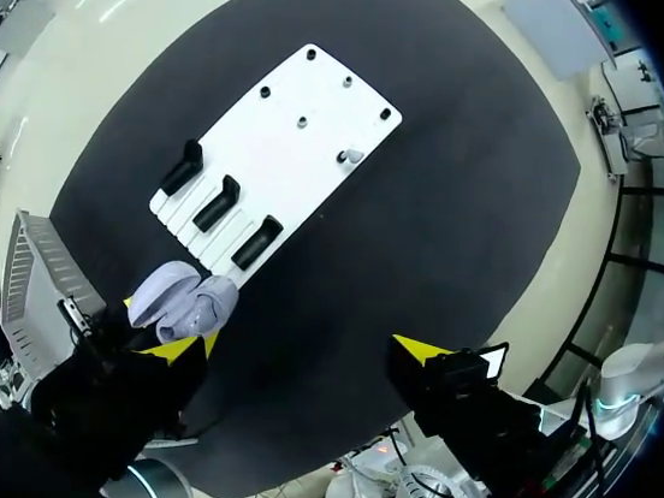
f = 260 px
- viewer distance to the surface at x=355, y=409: 31.8cm
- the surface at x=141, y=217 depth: 25.6cm
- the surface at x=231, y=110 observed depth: 25.3cm
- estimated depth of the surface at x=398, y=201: 29.3cm
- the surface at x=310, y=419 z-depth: 31.2cm
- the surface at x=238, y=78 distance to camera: 25.3cm
